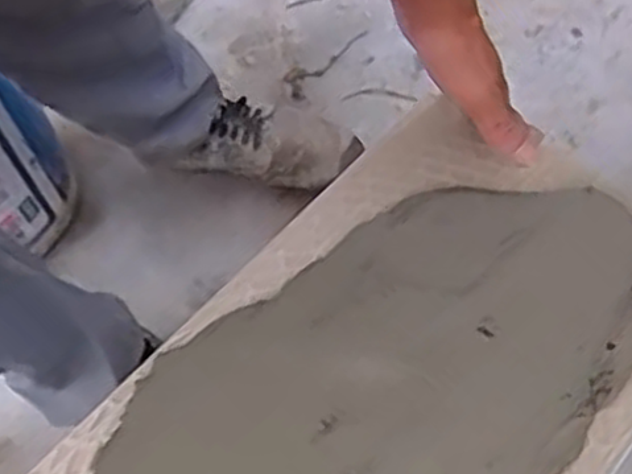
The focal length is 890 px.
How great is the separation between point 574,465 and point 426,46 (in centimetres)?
25.9

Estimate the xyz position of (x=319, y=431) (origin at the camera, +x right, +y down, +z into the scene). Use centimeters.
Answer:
(0.5, 11.5, 53.8)

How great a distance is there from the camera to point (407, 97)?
115.7cm

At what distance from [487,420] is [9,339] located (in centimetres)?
36.3

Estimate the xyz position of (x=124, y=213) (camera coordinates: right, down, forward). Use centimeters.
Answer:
(-21.0, -2.6, 112.4)

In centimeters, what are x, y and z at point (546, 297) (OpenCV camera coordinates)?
(14.5, 3.8, 54.4)

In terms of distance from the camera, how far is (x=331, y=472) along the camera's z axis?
0.521m

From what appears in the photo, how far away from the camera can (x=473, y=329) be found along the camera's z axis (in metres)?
0.550

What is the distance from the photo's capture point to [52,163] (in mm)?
1116

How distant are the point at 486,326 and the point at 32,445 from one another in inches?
24.72

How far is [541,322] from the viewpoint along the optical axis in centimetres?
53.6

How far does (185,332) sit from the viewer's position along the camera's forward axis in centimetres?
60.8

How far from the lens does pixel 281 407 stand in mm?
554

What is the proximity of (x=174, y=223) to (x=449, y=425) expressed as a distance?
2.110 feet

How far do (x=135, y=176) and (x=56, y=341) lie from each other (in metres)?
0.406

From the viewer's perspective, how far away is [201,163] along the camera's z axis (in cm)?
109.0

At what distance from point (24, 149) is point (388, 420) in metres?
0.663

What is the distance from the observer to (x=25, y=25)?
0.776 metres
